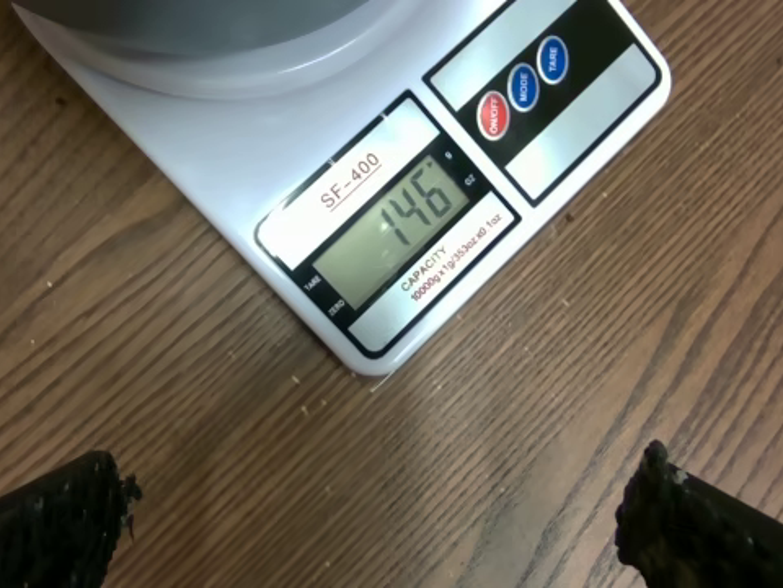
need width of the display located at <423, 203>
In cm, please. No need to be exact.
About 2 centimetres.
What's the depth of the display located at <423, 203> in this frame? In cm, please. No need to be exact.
About 17 centimetres.
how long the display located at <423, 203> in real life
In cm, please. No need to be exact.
About 5 centimetres.
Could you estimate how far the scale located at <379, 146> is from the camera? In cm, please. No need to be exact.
About 17 centimetres.
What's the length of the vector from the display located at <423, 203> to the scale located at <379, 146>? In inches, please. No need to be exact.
About 1 inch.
